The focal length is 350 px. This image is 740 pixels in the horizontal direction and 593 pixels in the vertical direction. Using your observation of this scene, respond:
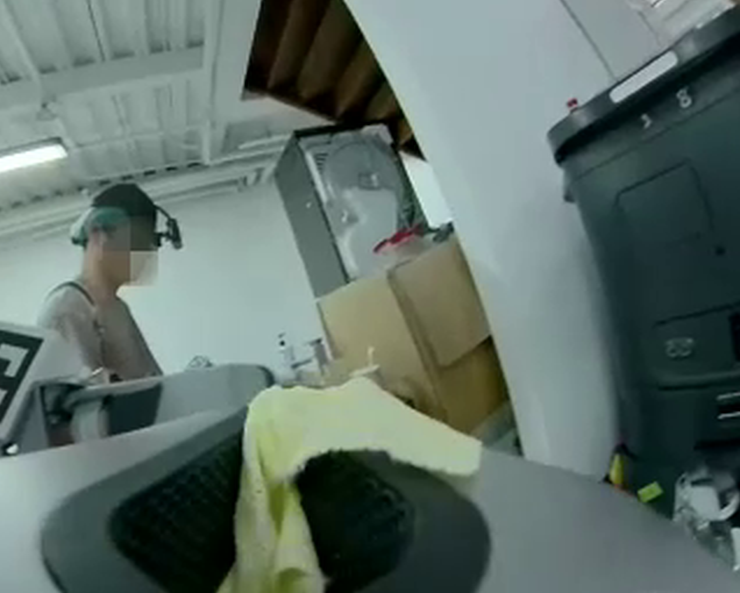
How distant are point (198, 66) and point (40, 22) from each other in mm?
930

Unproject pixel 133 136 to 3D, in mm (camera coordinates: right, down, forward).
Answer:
(-1787, -1216, 2106)

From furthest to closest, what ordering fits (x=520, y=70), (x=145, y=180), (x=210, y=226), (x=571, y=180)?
(x=210, y=226) → (x=145, y=180) → (x=520, y=70) → (x=571, y=180)

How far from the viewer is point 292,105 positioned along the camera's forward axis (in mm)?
2160

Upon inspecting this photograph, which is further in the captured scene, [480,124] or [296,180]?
[296,180]

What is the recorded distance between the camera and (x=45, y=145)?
1.41 meters

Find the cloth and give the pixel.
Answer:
[278,519]

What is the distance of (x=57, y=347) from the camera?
15.1cm

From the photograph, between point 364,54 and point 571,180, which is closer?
point 571,180

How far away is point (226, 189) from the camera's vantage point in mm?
3163

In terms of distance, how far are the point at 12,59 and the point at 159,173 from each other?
5.595 feet

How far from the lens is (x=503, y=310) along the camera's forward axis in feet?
2.77

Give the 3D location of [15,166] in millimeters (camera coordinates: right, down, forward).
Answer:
(-2211, -762, 1399)

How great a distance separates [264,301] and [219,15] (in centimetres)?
243.4

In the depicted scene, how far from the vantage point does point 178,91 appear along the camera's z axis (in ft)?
6.18

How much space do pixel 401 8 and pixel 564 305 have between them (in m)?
0.94

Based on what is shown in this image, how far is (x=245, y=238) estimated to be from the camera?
3195mm

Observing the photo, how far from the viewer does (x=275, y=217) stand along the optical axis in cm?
332.6
